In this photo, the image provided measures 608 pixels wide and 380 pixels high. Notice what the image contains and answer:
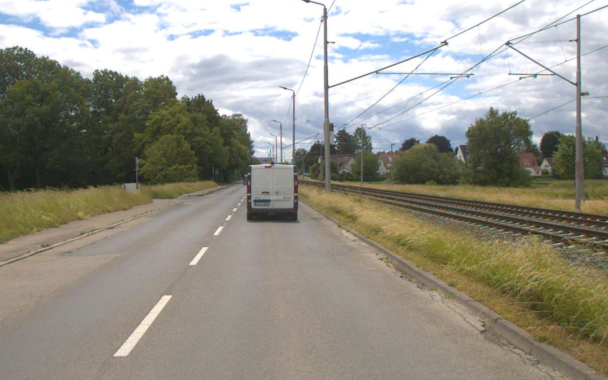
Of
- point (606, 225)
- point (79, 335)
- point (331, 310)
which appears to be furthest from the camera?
point (606, 225)

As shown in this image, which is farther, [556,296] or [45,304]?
[45,304]

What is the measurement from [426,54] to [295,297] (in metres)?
22.9

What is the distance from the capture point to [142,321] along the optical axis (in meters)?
7.10

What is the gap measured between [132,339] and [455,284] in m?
4.84

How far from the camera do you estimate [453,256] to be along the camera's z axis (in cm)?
1079

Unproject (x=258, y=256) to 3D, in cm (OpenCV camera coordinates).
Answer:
(-90, 125, 1290)

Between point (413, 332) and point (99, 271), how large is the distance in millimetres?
6684

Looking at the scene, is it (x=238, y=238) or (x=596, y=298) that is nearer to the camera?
(x=596, y=298)

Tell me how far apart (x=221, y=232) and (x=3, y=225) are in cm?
581

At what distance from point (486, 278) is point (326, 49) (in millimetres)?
21496

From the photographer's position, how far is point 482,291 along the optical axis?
8.64m

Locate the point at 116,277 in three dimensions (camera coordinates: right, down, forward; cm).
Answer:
(-299, 133, 1044)

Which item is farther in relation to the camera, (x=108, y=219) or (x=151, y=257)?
(x=108, y=219)

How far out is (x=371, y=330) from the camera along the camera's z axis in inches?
273

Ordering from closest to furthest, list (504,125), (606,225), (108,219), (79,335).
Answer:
(79,335)
(606,225)
(108,219)
(504,125)

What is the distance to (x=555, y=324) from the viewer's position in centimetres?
685

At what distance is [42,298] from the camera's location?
882 cm

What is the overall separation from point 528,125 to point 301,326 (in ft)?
230

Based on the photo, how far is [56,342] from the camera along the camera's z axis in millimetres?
6377

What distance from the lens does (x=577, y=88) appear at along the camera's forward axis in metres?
30.3

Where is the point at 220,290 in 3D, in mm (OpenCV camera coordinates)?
(-1156, 1319, 9092)

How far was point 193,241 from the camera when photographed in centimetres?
1622
